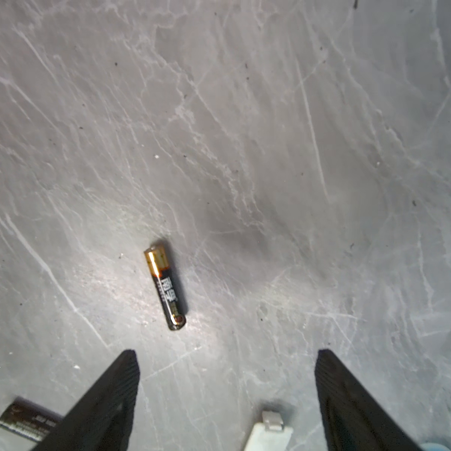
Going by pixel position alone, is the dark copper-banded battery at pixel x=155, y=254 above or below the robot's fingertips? above
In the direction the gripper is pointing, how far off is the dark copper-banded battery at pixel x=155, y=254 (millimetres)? 45
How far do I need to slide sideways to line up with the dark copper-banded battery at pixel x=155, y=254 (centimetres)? left: 3.6
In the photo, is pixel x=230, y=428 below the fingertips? yes
